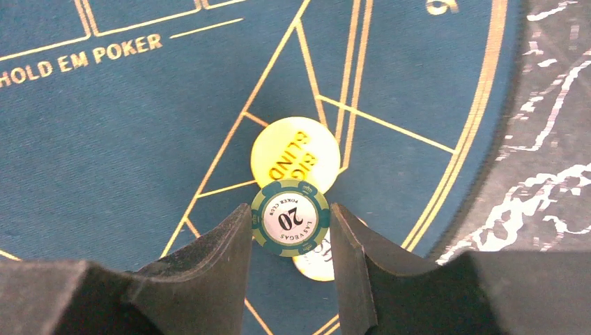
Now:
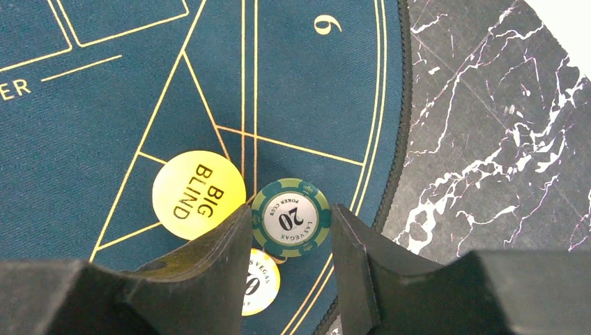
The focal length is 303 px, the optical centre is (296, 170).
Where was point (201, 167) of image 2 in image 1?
[300, 134]
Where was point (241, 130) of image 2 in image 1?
[341, 103]
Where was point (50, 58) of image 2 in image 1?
[181, 17]
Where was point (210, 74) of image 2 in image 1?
[319, 44]
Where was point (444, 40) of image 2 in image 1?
[564, 31]
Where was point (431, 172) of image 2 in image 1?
[525, 170]
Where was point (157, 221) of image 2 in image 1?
[252, 179]
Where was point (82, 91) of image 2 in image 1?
[203, 50]
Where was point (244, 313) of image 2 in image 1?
[318, 277]
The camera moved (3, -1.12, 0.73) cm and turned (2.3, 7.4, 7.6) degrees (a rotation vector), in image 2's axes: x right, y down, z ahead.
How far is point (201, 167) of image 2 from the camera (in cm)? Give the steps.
Same point in image 1: (300, 134)
Lens distortion: small
With the camera's turn undone = (300, 134) rotated by (-2.3, -7.4, -7.6) degrees = (257, 148)
Parallax in x = 257 - 201 = 56 px
Pixels from centre = 257 - 296 = -39 px
Depth = (focal length * move right - pixels from centre * move ahead) / parallax = (303 * 3 - (-39) * 0.73) / 56 = (909 - (-28.47)) / 56 = 937.47 / 56 = 16.7 cm
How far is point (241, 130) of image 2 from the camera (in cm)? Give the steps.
Same point in image 1: (341, 103)
Lens distortion: small
With the camera's turn undone = (341, 103) rotated by (-2.3, -7.4, -7.6) degrees = (293, 113)
Parallax in x = 293 - 241 = 52 px
Pixels from centre = 293 - 296 = -3 px
Depth = (focal length * move right - pixels from centre * move ahead) / parallax = (303 * 3 - (-3) * 0.73) / 52 = (909 - (-2.19)) / 52 = 911.19 / 52 = 17.5 cm
